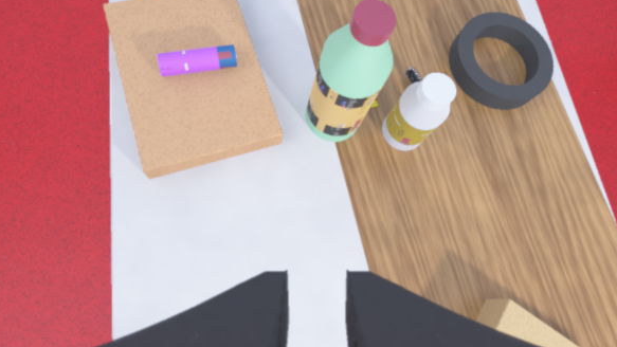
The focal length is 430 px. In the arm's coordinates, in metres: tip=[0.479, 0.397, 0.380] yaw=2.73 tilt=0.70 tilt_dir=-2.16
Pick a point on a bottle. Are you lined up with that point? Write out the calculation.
Bottle: at (351, 71)
Where the gripper would land, going straight down: (270, 303)
Gap right in the image ≈ 0.051 m
Gap up in the image ≈ 0.164 m
Image right, in the arm's axes = (cos(yaw), sin(yaw)) = (cos(2.73), sin(2.73)) = (-0.916, 0.400)
Image up, in the arm's axes = (-sin(yaw), cos(yaw)) = (-0.400, -0.916)
Move = gap right × image right + gap up × image up = 0.051 × (-0.916, 0.400) + 0.164 × (-0.400, -0.916) = (-0.112, -0.130) m
New position = tip + move = (0.479, 0.397) + (-0.112, -0.130) = (0.367, 0.267) m
Length of the move = √((-0.112)² + (-0.130)²) = 0.172 m
Lined up (within 0.02 m)? 0.172 ≥ 0.02, so no
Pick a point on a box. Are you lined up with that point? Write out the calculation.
Box: at (196, 100)
Where the gripper would land, going straight down: (270, 303)
Gap right in the image ≈ -0.076 m
Gap up in the image ≈ 0.181 m
Image right, in the arm's axes = (cos(yaw), sin(yaw)) = (cos(2.73), sin(2.73)) = (-0.916, 0.400)
Image up, in the arm's axes = (-sin(yaw), cos(yaw)) = (-0.400, -0.916)
Move = gap right × image right + gap up × image up = -0.076 × (-0.916, 0.400) + 0.181 × (-0.400, -0.916) = (-0.003, -0.196) m
New position = tip + move = (0.479, 0.397) + (-0.003, -0.196) = (0.476, 0.201) m
Length of the move = √((-0.003)² + (-0.196)²) = 0.196 m
Lined up (within 0.02 m)? 0.196 ≥ 0.02, so no
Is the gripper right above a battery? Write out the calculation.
Battery: at (197, 61)
Where the gripper would land, going straight down: (270, 303)
Gap right in the image ≈ -0.075 m
Gap up in the image ≈ 0.212 m
Image right, in the arm's axes = (cos(yaw), sin(yaw)) = (cos(2.73), sin(2.73)) = (-0.916, 0.400)
Image up, in the arm's axes = (-sin(yaw), cos(yaw)) = (-0.400, -0.916)
Move = gap right × image right + gap up × image up = -0.075 × (-0.916, 0.400) + 0.212 × (-0.400, -0.916) = (-0.016, -0.224) m
New position = tip + move = (0.479, 0.397) + (-0.016, -0.224) = (0.463, 0.173) m
Length of the move = √((-0.016)² + (-0.224)²) = 0.225 m
Lined up (within 0.02 m)? 0.225 ≥ 0.02, so no
